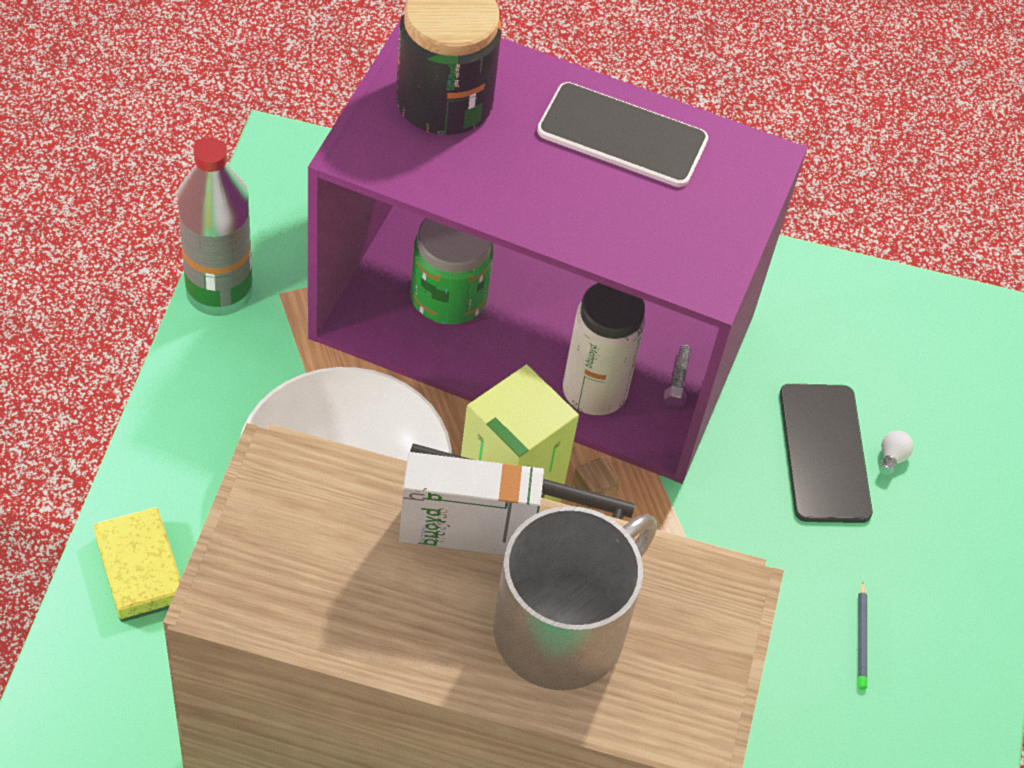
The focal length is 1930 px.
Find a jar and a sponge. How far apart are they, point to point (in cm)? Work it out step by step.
Jar: pixel (448, 63), depth: about 163.8 cm
Sponge: pixel (138, 563), depth: about 171.7 cm
Offset in the image plane: about 51.3 cm
Depth offset = 171.7 - 163.8 = 7.9 cm
Straight-line distance = sqrt(offset in the image plane^2 + depth offset^2) = sqrt(51.3^2 + 7.9^2) = 51.9 cm
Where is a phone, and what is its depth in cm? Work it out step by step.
Pixel: (623, 134)
Opposite edges: (548, 107), (697, 161)
Span in pixels = sqrt((697 - 548)^2 + (161 - 107)^2) = 158 px
Actual span: about 14.3 cm
Distance = focal length * actual span / span in pixels = 1930 * 14.3 / 158 = 174.7 cm
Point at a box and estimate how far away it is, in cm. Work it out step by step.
Pixel: (466, 502)
Opposite edges: (402, 496), (536, 513)
Span in pixels = sqrt((536 - 402)^2 + (513 - 496)^2) = 135 px
Actual span: about 8.8 cm
Distance = focal length * actual span / span in pixels = 1930 * 8.8 / 135 = 125.8 cm
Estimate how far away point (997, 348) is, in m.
1.968
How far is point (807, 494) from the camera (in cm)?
184.0
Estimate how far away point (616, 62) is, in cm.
310.1
